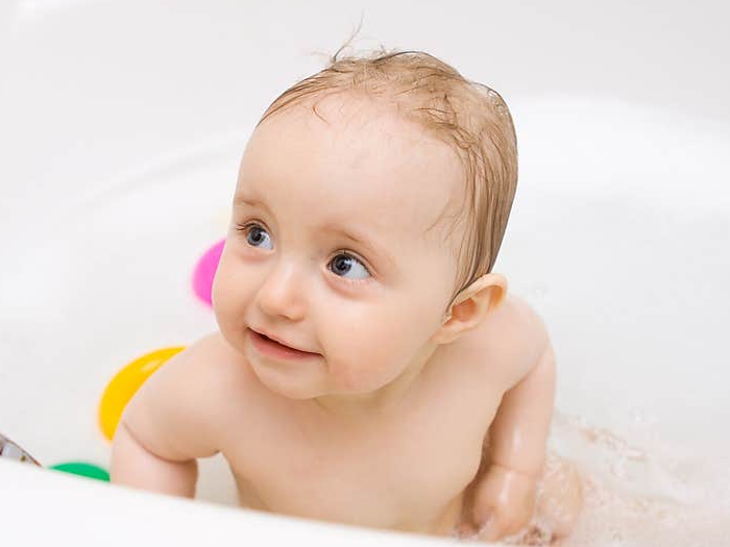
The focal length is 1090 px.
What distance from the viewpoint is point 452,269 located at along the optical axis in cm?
71

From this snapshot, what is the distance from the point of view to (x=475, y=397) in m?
0.88

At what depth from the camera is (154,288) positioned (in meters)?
1.30

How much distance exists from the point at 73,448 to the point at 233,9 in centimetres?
59

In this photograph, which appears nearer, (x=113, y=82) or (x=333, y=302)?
(x=333, y=302)

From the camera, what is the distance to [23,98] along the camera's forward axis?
4.20ft

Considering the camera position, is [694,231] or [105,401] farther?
[694,231]

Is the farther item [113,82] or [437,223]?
[113,82]

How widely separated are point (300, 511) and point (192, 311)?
1.50 ft

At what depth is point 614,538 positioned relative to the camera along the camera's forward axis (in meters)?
1.02

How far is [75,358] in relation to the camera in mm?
1203

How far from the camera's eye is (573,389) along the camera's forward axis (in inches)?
46.3

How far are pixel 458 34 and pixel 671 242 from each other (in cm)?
39

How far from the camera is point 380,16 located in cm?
141

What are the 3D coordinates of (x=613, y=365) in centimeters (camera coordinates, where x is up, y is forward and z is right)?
(-10, 120, 27)

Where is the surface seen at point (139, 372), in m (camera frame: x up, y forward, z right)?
(-0.11, 1.18, -0.25)

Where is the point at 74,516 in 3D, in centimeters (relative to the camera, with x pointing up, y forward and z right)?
(-12, 54, -15)

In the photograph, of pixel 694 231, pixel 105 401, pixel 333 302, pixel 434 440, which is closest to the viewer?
pixel 333 302

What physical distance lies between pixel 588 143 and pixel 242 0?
492 millimetres

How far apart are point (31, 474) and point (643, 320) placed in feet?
2.78

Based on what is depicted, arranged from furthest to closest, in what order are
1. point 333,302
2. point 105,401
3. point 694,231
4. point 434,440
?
point 694,231 > point 105,401 > point 434,440 > point 333,302

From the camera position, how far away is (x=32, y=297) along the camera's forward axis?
125cm

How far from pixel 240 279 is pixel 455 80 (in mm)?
188
